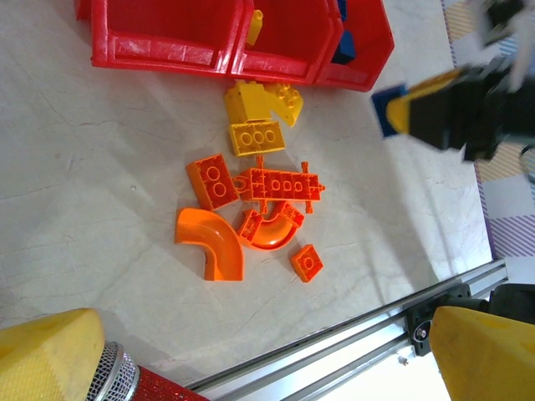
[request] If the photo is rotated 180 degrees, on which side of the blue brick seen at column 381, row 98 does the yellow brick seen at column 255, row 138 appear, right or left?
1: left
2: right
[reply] 2
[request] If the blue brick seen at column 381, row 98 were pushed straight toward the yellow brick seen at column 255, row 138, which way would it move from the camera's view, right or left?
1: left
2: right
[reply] 1
